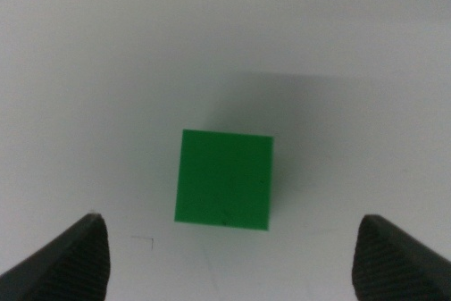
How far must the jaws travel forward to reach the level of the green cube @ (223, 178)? 9.2 centimetres
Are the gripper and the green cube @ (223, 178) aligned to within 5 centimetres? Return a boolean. True
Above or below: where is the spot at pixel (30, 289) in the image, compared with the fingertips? Below
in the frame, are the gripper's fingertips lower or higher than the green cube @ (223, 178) Lower
